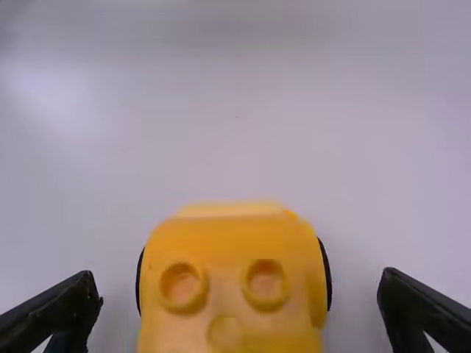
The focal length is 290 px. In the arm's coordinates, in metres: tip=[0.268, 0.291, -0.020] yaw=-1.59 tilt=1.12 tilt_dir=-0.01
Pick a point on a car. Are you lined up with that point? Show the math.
Car: pixel (232, 295)
Spot straight below the gripper: (238, 285)
Offset right in the picture: about -0.002 m
Offset up in the picture: about -0.008 m
Picture right, in the arm's axes = (cos(yaw), sin(yaw)) = (cos(-1.59), sin(-1.59)) = (-0.019, -1.000)
Picture up, in the arm's axes = (-sin(yaw), cos(yaw)) = (1.000, -0.019)
Move = offset right * picture right + offset up * picture up = -0.002 * (-0.019, -1.000) + (-0.008) * (1.000, -0.019) = (-0.008, 0.002) m
Target = tip + move = (0.268, 0.291) + (-0.008, 0.002) = (0.260, 0.293) m
Length of the move = sqrt((-0.008)^2 + 0.002^2) = 0.008 m
Lined up (within 0.02 m)? 0.008 < 0.02, so yes
